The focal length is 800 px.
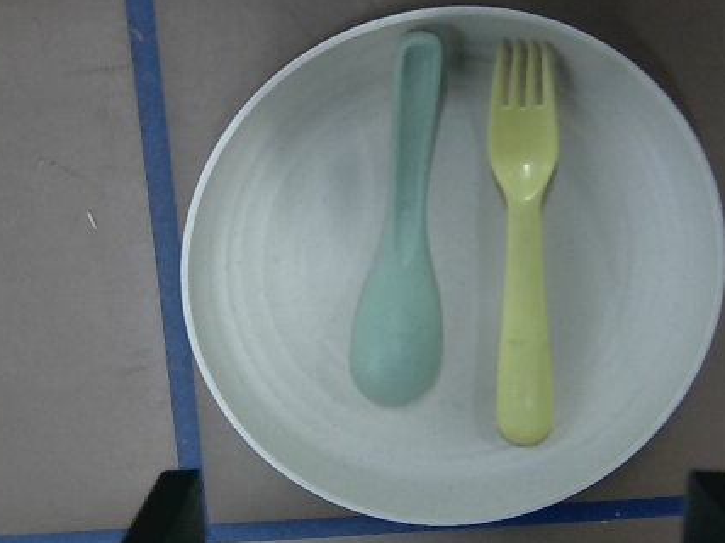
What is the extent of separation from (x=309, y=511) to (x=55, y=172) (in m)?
0.178

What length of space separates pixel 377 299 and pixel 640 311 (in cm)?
10.8

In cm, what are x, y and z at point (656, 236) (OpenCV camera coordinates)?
(11.7, -1.4, 31.4)

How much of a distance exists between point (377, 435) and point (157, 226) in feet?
0.415

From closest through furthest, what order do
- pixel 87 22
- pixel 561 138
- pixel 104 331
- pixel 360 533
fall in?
pixel 87 22
pixel 561 138
pixel 104 331
pixel 360 533

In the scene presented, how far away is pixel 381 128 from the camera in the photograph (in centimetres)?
29.5

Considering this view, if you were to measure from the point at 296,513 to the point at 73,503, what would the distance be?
0.095 m

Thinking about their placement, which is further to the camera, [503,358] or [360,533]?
[360,533]

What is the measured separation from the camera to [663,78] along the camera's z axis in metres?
0.293

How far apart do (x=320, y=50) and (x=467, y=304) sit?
0.117 meters

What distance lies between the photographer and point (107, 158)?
0.296 meters

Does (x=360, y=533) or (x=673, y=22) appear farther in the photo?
(x=360, y=533)

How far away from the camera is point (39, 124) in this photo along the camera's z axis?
0.290 m

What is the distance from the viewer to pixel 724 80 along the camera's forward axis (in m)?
0.294

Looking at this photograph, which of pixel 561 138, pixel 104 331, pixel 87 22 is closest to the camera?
pixel 87 22

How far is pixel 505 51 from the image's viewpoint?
27.6 cm

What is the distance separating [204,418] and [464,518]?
0.373 feet

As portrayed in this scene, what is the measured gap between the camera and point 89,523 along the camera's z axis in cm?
34.9

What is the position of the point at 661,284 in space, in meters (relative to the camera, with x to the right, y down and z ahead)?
(0.121, 0.005, 0.321)

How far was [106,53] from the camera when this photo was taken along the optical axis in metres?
0.283

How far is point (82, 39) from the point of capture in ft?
0.922

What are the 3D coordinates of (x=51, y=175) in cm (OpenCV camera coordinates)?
(-11.6, -3.6, 29.7)

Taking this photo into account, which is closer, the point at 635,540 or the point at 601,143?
the point at 601,143
